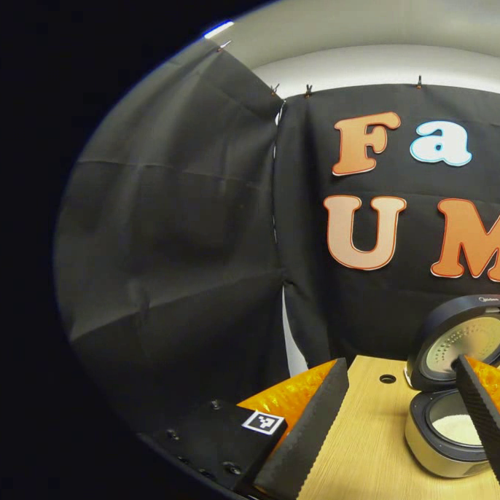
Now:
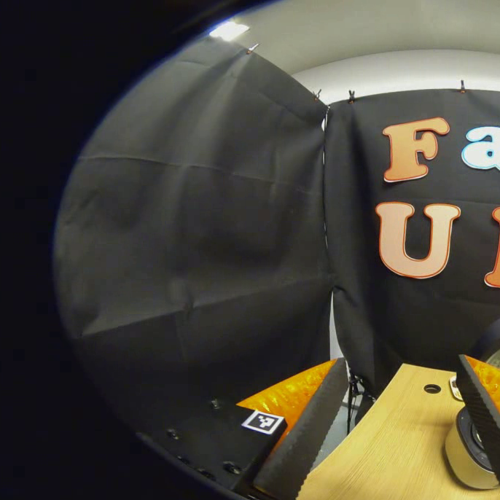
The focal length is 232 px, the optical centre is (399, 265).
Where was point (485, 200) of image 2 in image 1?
[431, 193]
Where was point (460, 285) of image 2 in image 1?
[407, 275]
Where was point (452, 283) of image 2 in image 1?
[399, 274]
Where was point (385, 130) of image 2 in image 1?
[337, 124]
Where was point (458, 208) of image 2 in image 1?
[403, 200]
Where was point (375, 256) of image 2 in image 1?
[324, 249]
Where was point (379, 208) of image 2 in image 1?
[327, 201]
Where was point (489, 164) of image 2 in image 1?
[437, 157]
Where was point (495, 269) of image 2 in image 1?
[441, 259]
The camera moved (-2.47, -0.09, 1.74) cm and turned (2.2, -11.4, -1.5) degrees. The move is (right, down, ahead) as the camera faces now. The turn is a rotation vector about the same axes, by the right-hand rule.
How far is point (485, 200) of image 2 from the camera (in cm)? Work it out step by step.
Same point in image 1: (431, 193)
Lens distortion: too large to triangulate
Depth ≈ 74.3 cm
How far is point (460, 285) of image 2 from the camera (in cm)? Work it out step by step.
Same point in image 1: (407, 275)
Lens distortion: small
Without the rotation = (407, 275) rotated by (-2.2, 11.4, 1.5) degrees = (454, 285)
Parallax in x = 454 - 460 = -6 px, too small to triangulate
Depth ≈ 80.5 cm
